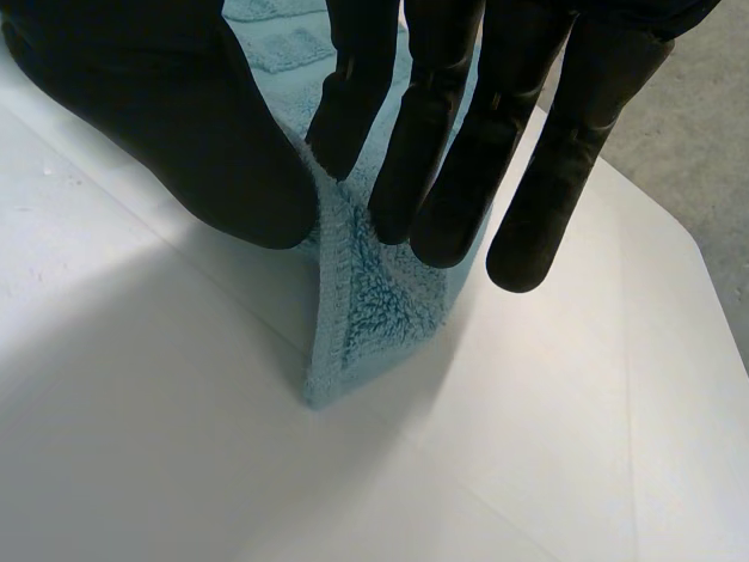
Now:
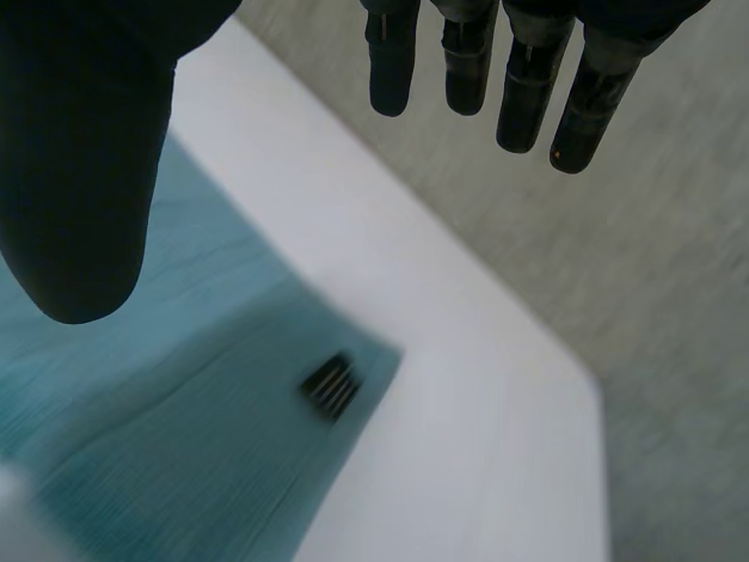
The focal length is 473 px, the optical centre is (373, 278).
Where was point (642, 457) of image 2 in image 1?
[744, 305]
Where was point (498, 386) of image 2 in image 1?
[607, 219]
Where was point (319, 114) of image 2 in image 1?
out of view
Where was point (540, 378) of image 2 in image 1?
[641, 219]
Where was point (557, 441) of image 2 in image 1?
[673, 271]
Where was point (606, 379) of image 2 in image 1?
[702, 227]
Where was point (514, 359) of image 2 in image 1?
[612, 200]
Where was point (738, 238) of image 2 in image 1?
out of view
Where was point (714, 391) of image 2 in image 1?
out of view
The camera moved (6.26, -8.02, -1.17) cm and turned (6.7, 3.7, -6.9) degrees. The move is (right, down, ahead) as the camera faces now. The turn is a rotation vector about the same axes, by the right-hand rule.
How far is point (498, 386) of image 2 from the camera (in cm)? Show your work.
Match in image 1: (607, 219)
Lens distortion: small
Without the rotation = (607, 219) rotated by (-6.7, -3.7, 6.9) degrees = (571, 301)
Parallax in y = 301 − 386 = -85 px
Pixels from centre = 301 − 278 = 23 px
Depth = (focal length × move down − pixels from centre × move ahead) / parallax = (473 × (-8.02) − 23 × (-1.17)) / (-85) = (-3793.46 − (-26.91)) / (-85) = -3766.55 / (-85) = 44.3 cm
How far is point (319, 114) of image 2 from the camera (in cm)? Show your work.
Match in image 1: out of view, so can't triangulate
Estimated depth ≈ 60.4 cm
